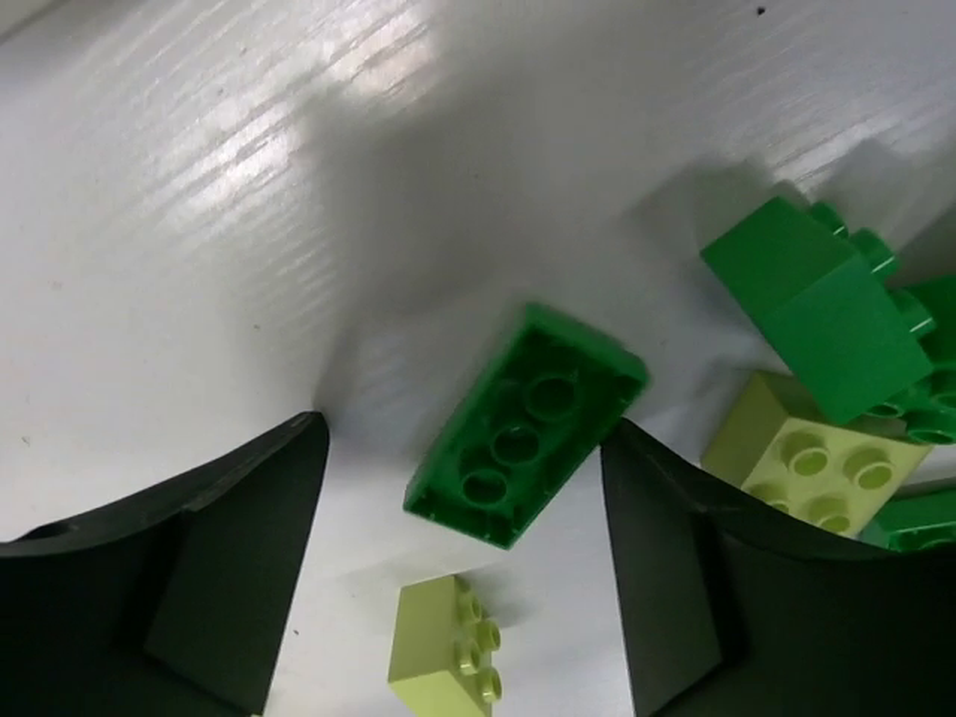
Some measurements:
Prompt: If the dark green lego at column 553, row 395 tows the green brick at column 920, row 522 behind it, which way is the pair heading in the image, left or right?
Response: left

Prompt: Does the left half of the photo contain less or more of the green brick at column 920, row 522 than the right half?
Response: less

